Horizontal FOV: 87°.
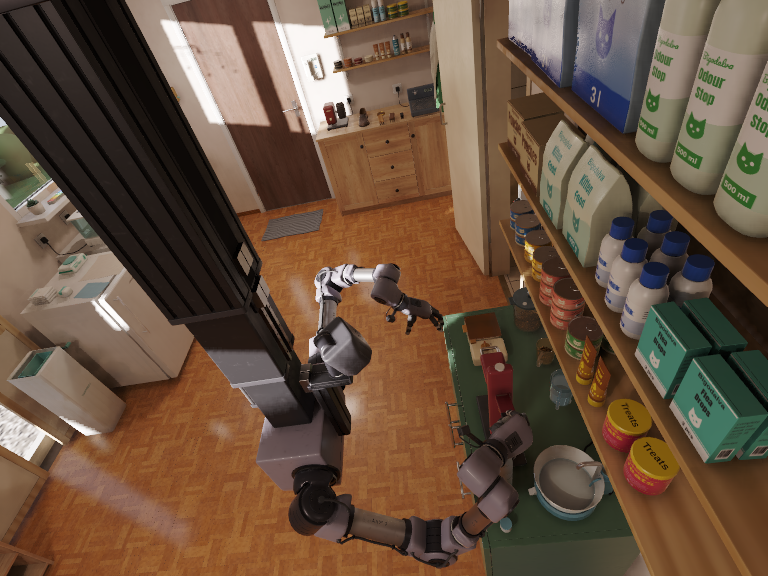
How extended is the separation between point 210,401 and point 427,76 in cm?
330.2

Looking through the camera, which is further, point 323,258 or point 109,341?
point 323,258

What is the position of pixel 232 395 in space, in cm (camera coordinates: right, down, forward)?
(-103.6, 73.5, 275.2)

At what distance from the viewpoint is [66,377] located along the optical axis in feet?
8.066

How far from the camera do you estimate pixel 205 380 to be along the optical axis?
2.903m

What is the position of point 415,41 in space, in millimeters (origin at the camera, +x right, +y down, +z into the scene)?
(276, -2160, 3527)

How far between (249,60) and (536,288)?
3581 millimetres

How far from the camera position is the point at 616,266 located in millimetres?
634

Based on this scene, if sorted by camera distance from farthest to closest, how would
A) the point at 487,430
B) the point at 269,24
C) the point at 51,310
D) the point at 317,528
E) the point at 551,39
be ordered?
the point at 269,24, the point at 51,310, the point at 487,430, the point at 317,528, the point at 551,39

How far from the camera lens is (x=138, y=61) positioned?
552mm

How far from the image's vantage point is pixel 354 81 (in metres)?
3.731

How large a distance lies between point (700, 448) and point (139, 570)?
8.426 feet

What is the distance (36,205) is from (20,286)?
0.542 meters

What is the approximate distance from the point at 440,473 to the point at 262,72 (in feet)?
11.818

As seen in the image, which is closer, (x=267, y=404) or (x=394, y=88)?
(x=267, y=404)

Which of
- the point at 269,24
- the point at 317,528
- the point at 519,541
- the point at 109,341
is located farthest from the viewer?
the point at 269,24

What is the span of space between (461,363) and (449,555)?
71.1 cm

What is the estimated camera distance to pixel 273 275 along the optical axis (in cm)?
367.8

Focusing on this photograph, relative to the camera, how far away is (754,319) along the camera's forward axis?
2.017 ft

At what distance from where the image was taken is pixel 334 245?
12.577 ft

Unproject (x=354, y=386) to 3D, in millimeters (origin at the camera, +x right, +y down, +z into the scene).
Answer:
(-191, 637, 2603)

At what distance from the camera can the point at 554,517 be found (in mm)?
1140

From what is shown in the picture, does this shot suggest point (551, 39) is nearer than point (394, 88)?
Yes
